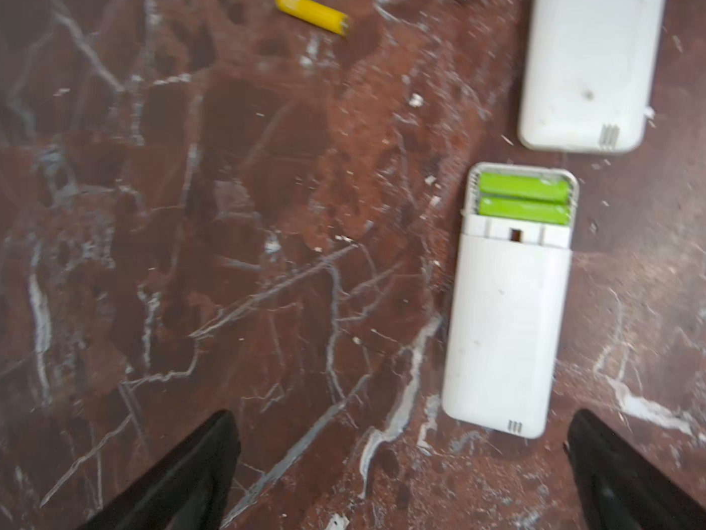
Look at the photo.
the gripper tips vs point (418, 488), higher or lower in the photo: higher
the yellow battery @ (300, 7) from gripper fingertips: 21 cm
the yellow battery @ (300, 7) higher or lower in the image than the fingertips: higher
